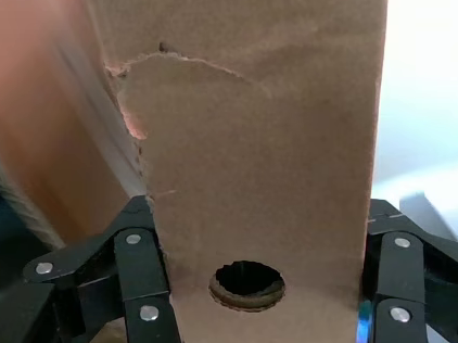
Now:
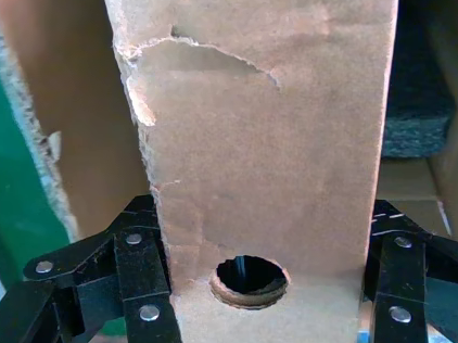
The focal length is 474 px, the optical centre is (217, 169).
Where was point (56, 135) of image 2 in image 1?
out of view
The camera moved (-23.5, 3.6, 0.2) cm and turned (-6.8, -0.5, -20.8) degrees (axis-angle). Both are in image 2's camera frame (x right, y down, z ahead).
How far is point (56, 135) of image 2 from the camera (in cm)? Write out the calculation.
In image 1: out of view, so can't triangulate
Depth by eye ≈ 27.1 cm
